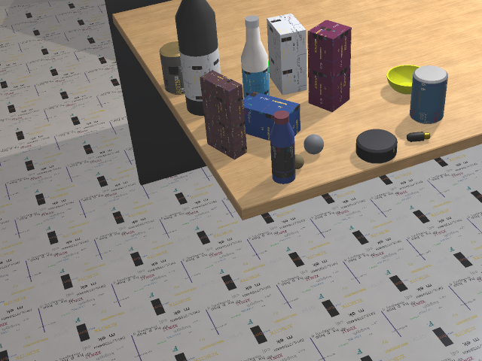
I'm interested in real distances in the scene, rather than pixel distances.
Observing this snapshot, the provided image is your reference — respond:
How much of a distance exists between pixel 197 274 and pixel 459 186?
0.927 metres

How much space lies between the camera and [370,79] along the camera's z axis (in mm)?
1821

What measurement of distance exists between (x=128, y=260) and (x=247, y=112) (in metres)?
0.865

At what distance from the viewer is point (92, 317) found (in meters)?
2.133

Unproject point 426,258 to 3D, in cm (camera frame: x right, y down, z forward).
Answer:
(55.3, 23.2, 223.0)

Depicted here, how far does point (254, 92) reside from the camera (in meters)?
1.674

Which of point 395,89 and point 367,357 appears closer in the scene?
point 395,89

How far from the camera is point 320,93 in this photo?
1.710 meters

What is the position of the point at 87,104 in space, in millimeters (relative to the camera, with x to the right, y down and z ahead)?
(-627, -309, 3059)

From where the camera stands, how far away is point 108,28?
3.605 metres

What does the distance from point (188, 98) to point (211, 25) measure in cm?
19.4

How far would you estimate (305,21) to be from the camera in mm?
2093

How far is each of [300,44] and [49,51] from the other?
6.679 ft

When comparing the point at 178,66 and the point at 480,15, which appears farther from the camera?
the point at 480,15

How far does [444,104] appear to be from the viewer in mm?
1645

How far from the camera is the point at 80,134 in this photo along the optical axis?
288.5 cm

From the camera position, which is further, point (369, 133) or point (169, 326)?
point (169, 326)
